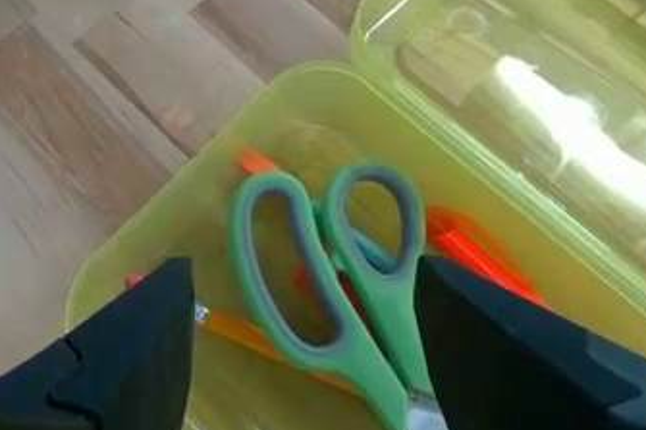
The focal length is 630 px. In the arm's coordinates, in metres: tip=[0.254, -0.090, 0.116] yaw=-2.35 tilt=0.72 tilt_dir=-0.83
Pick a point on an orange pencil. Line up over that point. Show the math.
Orange pencil: pixel (243, 332)
Where the gripper would land: (276, 341)
Offset right in the image ≈ -0.011 m
Offset up in the image ≈ 0.004 m
Image right, in the arm's axes = (cos(yaw), sin(yaw)) = (cos(-2.35), sin(-2.35)) = (-0.703, -0.711)
Image up, in the arm's axes = (-sin(yaw), cos(yaw)) = (0.711, -0.703)
Move = offset right * image right + offset up * image up = -0.011 * (-0.703, -0.711) + 0.004 * (0.711, -0.703) = (0.011, 0.005) m
Goal = tip + move = (0.254, -0.090) + (0.011, 0.005) = (0.265, -0.085) m
Distance to move = sqrt(0.011^2 + 0.005^2) = 0.012 m
Already lined up (within 0.02 m)? 0.012 < 0.02, so yes
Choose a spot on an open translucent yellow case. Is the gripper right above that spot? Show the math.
Open translucent yellow case: pixel (591, 116)
Where the gripper would land: (276, 341)
Offset right in the image ≈ 0.142 m
Offset up in the image ≈ 0.100 m
Image right, in the arm's axes = (cos(yaw), sin(yaw)) = (cos(-2.35), sin(-2.35)) = (-0.703, -0.711)
Image up, in the arm's axes = (-sin(yaw), cos(yaw)) = (0.711, -0.703)
Move = offset right * image right + offset up * image up = 0.142 * (-0.703, -0.711) + 0.100 * (0.711, -0.703) = (-0.029, -0.171) m
Goal = tip + move = (0.254, -0.090) + (-0.029, -0.171) = (0.225, -0.261) m
Distance to move = sqrt((-0.029)^2 + (-0.171)^2) = 0.173 m
Lined up (within 0.02 m)? 0.173 >= 0.02, so no
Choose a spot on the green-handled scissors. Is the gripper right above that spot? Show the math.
Green-handled scissors: pixel (330, 280)
Where the gripper would land: (276, 341)
Offset right in the image ≈ 0.018 m
Offset up in the image ≈ 0.019 m
Image right, in the arm's axes = (cos(yaw), sin(yaw)) = (cos(-2.35), sin(-2.35)) = (-0.703, -0.711)
Image up, in the arm's axes = (-sin(yaw), cos(yaw)) = (0.711, -0.703)
Move = offset right * image right + offset up * image up = 0.018 * (-0.703, -0.711) + 0.019 * (0.711, -0.703) = (0.001, -0.026) m
Goal = tip + move = (0.254, -0.090) + (0.001, -0.026) = (0.255, -0.116) m
Distance to move = sqrt(0.001^2 + (-0.026)^2) = 0.026 m
Lined up (within 0.02 m)? 0.026 >= 0.02, so no
